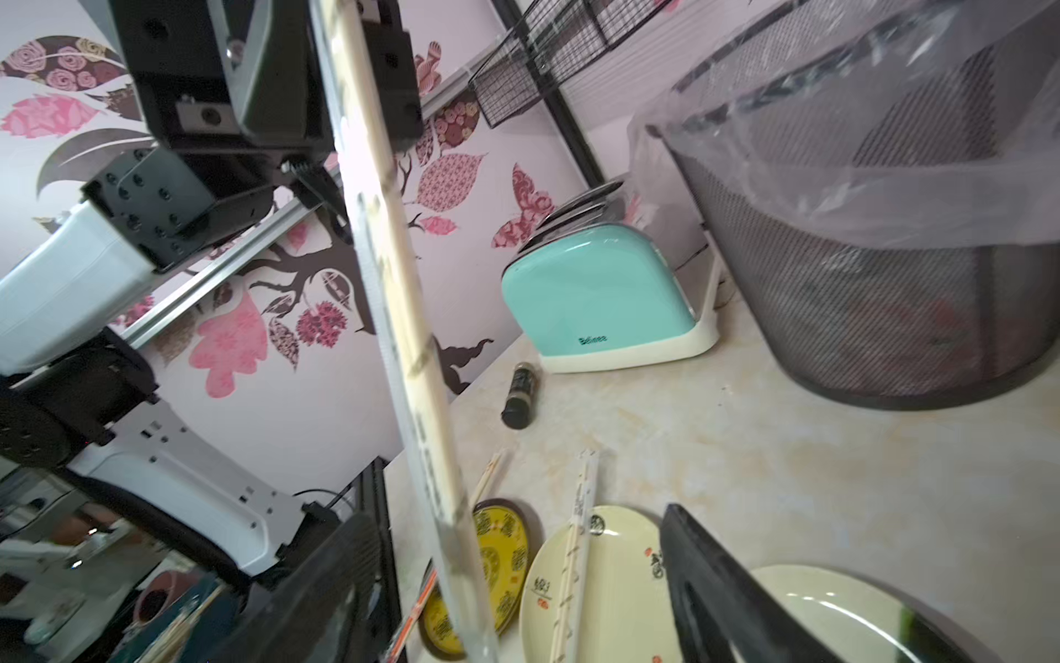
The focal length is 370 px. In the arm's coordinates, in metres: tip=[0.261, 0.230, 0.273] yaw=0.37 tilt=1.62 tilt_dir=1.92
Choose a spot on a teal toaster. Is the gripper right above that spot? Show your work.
Teal toaster: pixel (591, 288)
Where the gripper would land: (519, 531)
Gap right in the picture ~ 0.039 m
Gap up in the picture ~ 0.371 m
Picture right, in the arm's axes = (cos(yaw), sin(yaw)) = (cos(0.37), sin(0.37)) = (0.932, 0.362)
Picture up, in the arm's axes = (-sin(yaw), cos(yaw)) = (-0.362, 0.932)
Move = gap right * picture right + gap up * picture up = 0.039 * (0.932, 0.362) + 0.371 * (-0.362, 0.932) = (-0.098, 0.360) m
New position = tip + move = (0.261, 0.230) + (-0.098, 0.360) = (0.163, 0.590) m
Distance to move = sqrt((-0.098)**2 + 0.360**2) = 0.373 m
Lined up (within 0.02 m)? 0.373 >= 0.02, so no
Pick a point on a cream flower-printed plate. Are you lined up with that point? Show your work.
Cream flower-printed plate: pixel (627, 615)
Where the gripper would land: (519, 531)
Gap right in the picture ~ -0.053 m (measured in the arm's xy plane; from this camera angle, the point appears right of the landing spot)
Gap up in the picture ~ 0.120 m (measured in the arm's xy plane; from this camera angle, the point appears below the landing spot)
Picture right, in the arm's axes = (cos(yaw), sin(yaw)) = (cos(0.37), sin(0.37)) = (0.932, 0.362)
Picture up, in the arm's axes = (-sin(yaw), cos(yaw)) = (-0.362, 0.932)
Move = gap right * picture right + gap up * picture up = -0.053 * (0.932, 0.362) + 0.120 * (-0.362, 0.932) = (-0.093, 0.093) m
New position = tip + move = (0.261, 0.230) + (-0.093, 0.093) = (0.168, 0.323) m
Distance to move = sqrt((-0.093)**2 + 0.093**2) = 0.132 m
Lined up (within 0.02 m)? 0.132 >= 0.02, so no
